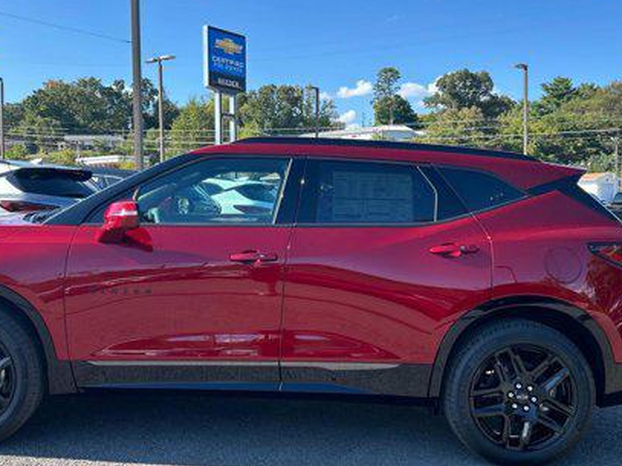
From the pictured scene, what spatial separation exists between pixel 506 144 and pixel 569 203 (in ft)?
238

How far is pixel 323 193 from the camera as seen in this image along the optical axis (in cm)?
358

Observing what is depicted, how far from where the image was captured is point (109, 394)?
3.52 metres

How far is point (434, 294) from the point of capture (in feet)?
11.2

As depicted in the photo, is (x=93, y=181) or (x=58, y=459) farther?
(x=93, y=181)

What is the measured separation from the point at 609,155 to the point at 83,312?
81.2 meters

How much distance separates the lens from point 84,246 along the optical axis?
339cm

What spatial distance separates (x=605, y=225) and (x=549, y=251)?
38 centimetres

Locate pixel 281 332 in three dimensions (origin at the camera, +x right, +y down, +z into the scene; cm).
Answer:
(-15, 51, 340)

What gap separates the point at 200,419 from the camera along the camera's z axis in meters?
4.04

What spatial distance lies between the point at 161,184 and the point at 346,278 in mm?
1148

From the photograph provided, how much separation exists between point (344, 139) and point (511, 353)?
1.48 m

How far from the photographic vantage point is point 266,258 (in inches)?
133

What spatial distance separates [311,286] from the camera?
11.1 feet

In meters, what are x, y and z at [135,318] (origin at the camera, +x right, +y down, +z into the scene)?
(-0.92, 0.45, 3.38)

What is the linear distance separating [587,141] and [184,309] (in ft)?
280

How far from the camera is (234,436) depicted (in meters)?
3.80

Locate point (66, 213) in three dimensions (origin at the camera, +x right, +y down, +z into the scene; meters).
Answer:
(-1.34, -0.11, 3.51)

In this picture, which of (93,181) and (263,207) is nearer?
(263,207)

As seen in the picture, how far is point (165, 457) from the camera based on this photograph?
3469 millimetres

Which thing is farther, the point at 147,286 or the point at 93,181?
the point at 93,181
